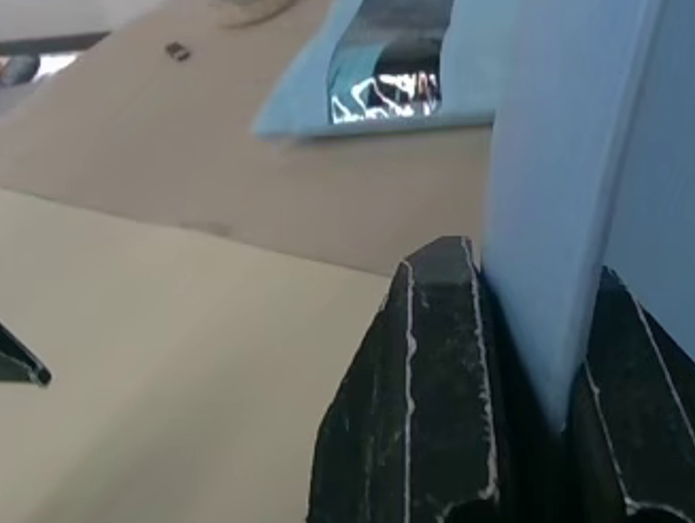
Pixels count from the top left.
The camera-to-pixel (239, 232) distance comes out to 50 cm.
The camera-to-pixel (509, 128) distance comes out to 8 cm.
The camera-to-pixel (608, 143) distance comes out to 6 cm.
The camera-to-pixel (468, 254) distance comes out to 8 cm.
